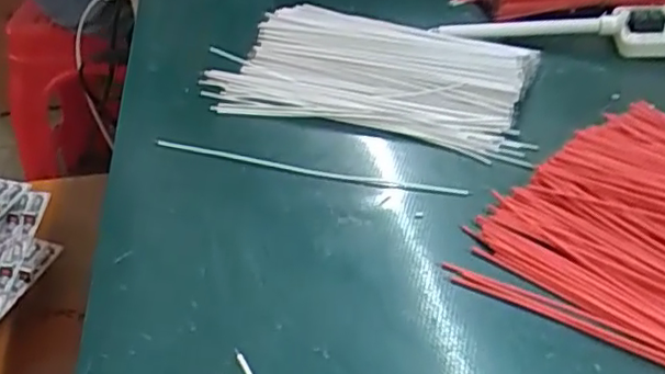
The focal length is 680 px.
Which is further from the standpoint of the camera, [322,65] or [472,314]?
[322,65]

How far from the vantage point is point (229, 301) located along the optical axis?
0.797 ft

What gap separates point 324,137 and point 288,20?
0.11m

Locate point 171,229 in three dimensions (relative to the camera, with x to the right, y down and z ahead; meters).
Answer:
(-0.066, 0.018, 0.278)

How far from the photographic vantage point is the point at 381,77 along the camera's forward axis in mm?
366

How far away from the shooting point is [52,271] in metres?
0.67

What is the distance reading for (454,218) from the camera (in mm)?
282

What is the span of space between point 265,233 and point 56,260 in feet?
1.59

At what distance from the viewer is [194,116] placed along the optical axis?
1.137 feet

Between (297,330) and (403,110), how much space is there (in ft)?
0.51

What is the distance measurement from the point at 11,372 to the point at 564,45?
539 mm

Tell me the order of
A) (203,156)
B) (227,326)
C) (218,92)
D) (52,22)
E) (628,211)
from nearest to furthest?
(227,326) → (628,211) → (203,156) → (218,92) → (52,22)

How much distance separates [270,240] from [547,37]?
24.0cm

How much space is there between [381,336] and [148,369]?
0.08 meters

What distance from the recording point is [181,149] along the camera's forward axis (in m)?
0.32

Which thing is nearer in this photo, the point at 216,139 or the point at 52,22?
the point at 216,139

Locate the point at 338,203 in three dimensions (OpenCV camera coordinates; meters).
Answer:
(0.003, 0.007, 0.291)

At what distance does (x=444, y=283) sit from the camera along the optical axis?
9.80 inches

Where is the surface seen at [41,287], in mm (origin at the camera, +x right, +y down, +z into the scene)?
(-280, 97, 655)

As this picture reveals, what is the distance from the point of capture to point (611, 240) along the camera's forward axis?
0.26 meters

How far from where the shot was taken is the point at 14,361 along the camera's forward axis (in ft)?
2.02

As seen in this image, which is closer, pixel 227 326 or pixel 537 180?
pixel 227 326

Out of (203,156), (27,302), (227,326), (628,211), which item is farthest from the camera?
(27,302)
